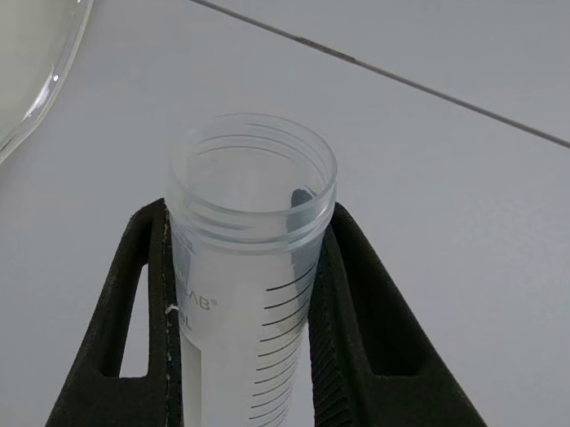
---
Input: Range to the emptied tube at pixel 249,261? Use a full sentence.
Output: The estimated depth of the emptied tube at pixel 249,261 from the camera is 14.2 centimetres.
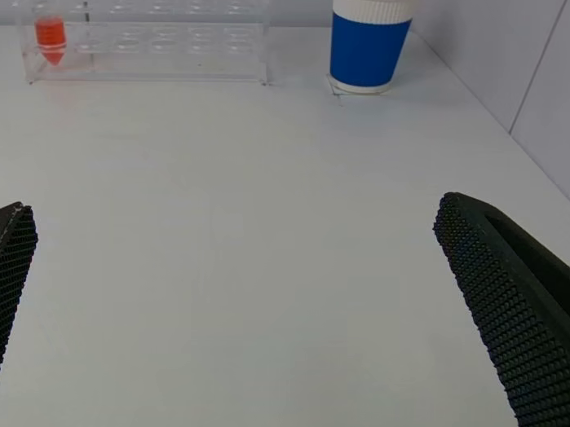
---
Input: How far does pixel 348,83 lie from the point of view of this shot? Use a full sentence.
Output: The range from the camera to pixel 348,83 is 52.0 centimetres.
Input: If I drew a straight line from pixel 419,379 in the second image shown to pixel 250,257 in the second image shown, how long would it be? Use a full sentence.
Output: The distance separating pixel 419,379 in the second image shown and pixel 250,257 in the second image shown is roughly 11.5 centimetres.
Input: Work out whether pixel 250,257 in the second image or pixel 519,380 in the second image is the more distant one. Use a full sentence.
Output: Of pixel 250,257 in the second image and pixel 519,380 in the second image, the more distant from the viewpoint is pixel 250,257 in the second image.
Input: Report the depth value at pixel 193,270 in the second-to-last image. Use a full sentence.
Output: Seen from the camera, pixel 193,270 in the second-to-last image lies at a depth of 14.8 centimetres.
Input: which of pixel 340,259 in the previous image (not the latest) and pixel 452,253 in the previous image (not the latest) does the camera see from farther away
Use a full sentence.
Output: Of the two, pixel 340,259 in the previous image (not the latest) and pixel 452,253 in the previous image (not the latest), the farther is pixel 452,253 in the previous image (not the latest).
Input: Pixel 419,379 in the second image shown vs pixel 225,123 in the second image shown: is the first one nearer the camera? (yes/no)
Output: yes
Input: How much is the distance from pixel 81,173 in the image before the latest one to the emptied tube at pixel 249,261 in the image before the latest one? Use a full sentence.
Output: Measured point to point, pixel 81,173 in the image before the latest one and the emptied tube at pixel 249,261 in the image before the latest one are 24.6 centimetres apart.
